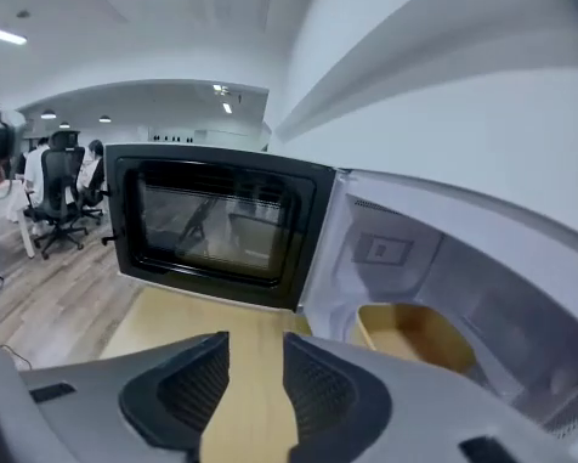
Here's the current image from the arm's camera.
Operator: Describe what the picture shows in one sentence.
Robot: A gripper with two black fingers faces an open microwave with a tan container inside, set on a light wooden surface in an office where people sit in the background.
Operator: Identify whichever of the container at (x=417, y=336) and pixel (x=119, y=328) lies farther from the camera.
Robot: The container at (x=417, y=336)
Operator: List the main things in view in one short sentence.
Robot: In view are a microwave, a tan container, a light wooden surface, black gripper fingers, office chairs and people in the background.
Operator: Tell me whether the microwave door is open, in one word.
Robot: Yes
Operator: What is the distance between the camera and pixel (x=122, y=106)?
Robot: Approximately 262.7 cm
